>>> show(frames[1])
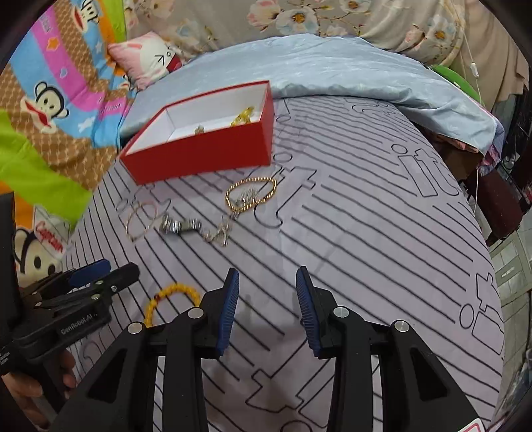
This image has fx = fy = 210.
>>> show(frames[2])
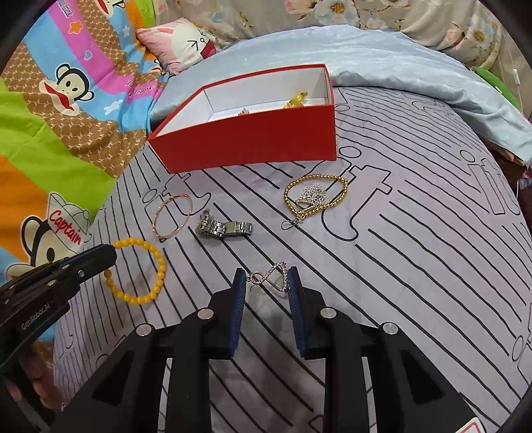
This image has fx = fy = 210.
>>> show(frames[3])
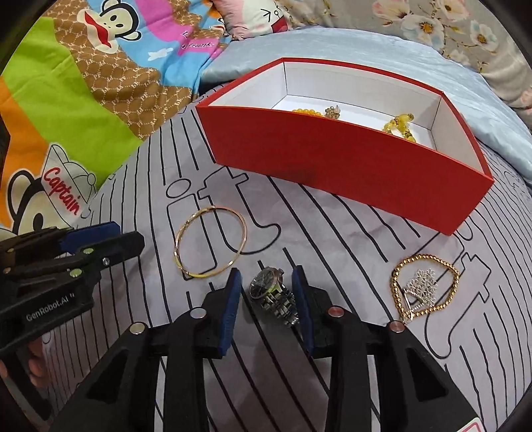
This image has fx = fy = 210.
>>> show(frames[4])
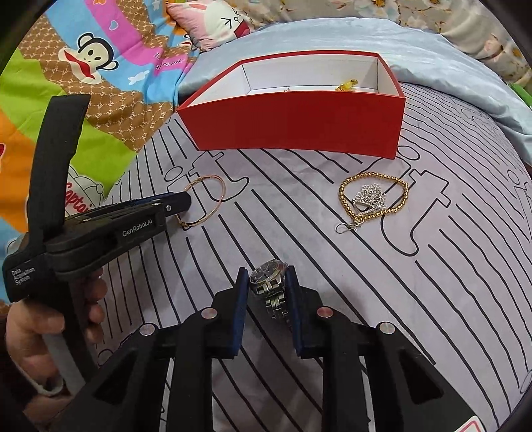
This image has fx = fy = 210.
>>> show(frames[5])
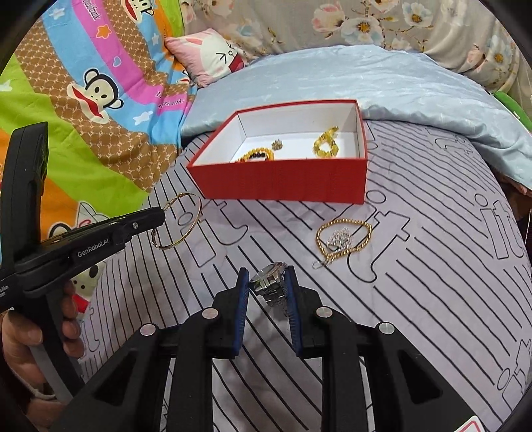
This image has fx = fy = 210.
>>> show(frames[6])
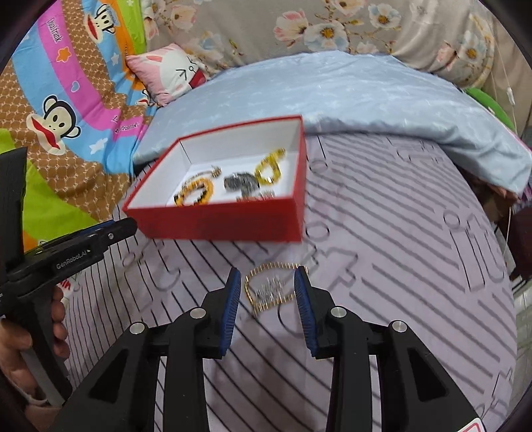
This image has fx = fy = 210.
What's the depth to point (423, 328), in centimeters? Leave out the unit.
12.4
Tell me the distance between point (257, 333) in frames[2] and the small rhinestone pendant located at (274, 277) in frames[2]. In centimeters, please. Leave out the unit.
4.6
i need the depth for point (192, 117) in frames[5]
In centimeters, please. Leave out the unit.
49.6
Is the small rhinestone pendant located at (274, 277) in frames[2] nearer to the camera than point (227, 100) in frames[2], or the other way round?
small rhinestone pendant located at (274, 277) in frames[2]
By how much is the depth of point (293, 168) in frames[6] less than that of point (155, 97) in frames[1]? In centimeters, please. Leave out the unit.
21.3
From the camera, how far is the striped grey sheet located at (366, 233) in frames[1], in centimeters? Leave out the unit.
18.6
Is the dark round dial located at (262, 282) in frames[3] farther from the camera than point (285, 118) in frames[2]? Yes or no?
no
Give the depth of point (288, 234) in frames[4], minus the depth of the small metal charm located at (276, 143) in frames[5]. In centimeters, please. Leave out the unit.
-18.7
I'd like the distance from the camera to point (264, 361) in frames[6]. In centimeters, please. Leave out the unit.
14.8
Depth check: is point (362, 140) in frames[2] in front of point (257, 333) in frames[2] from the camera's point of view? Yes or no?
no
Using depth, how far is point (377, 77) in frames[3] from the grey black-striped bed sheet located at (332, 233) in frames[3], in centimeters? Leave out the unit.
21.8
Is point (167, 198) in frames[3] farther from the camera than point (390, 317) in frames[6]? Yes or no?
yes
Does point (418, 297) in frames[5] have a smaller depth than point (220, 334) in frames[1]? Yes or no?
no
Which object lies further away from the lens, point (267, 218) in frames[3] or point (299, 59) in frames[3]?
point (299, 59) in frames[3]
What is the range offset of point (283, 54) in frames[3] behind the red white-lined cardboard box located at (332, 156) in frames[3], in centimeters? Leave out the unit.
19.6
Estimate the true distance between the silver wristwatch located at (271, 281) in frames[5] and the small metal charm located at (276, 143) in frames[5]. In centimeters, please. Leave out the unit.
28.3
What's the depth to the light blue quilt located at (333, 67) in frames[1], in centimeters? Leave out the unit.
42.6
